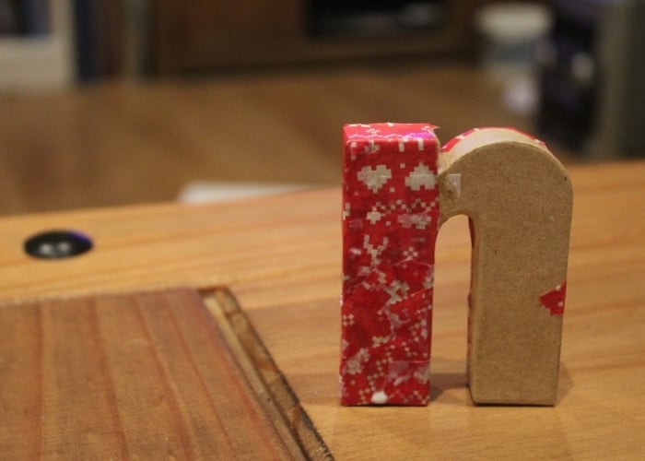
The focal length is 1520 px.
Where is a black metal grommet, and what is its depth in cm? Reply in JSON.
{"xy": [57, 244], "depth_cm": 76.4}
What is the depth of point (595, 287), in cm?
71.8
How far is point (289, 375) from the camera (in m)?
0.64
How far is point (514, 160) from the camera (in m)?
0.58
